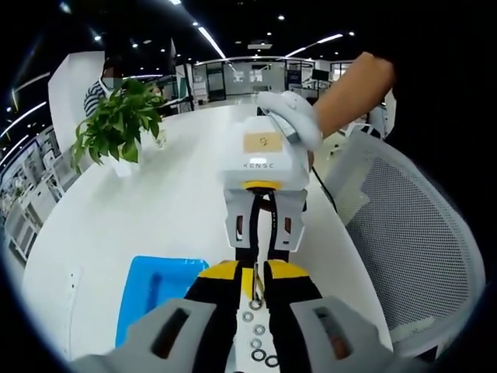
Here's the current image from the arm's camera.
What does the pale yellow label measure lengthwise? 2.4 centimeters
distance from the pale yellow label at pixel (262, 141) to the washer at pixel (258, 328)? 21.5 centimeters
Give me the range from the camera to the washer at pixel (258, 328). 15.2 centimeters
